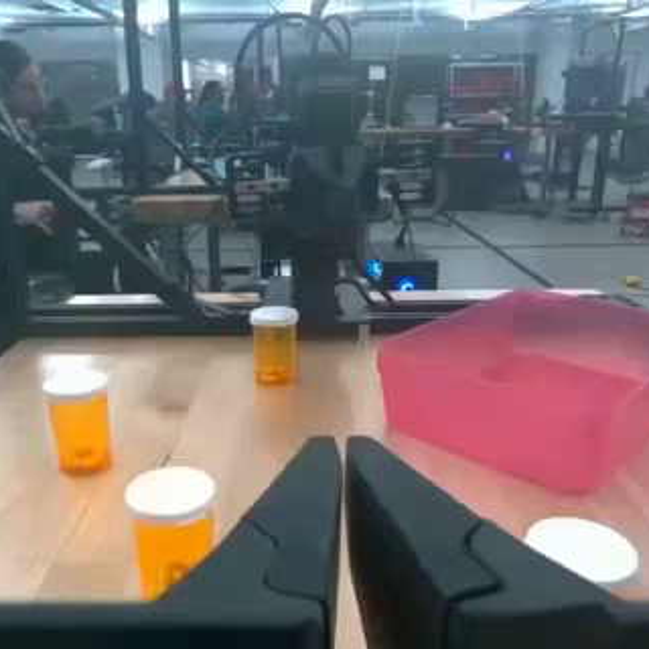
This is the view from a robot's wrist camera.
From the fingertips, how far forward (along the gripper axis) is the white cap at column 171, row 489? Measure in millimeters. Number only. 194
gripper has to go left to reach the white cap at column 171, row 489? Yes
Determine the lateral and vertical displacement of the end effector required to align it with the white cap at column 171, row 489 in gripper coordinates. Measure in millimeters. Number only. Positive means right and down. (-68, 121)
